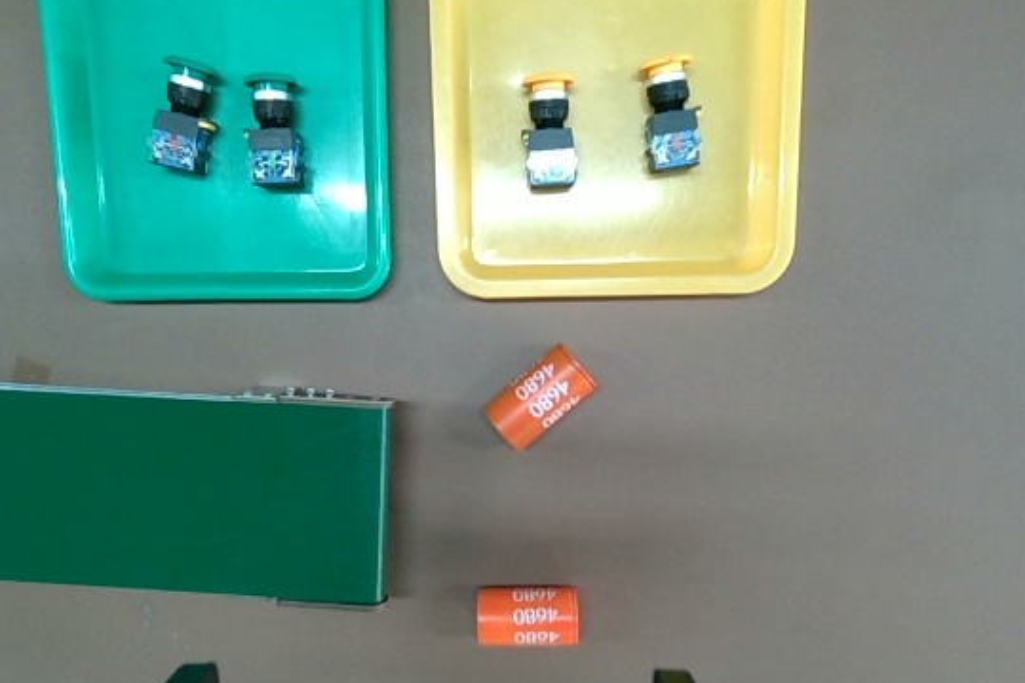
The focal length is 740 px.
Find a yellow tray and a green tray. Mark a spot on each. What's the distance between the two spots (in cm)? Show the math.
Yellow tray: pixel (708, 227), depth ≈ 56.8 cm
Green tray: pixel (151, 231), depth ≈ 58.0 cm
Gap in the image plane ≈ 43.8 cm
Depth gap = 58.0 - 56.8 = 1.2 cm
Distance = √(gap in the image plane² + depth gap²) = √(43.8² + 1.2²) = 43.8 cm
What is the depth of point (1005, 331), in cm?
57.2
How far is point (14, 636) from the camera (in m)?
0.64
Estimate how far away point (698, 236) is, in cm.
57.0
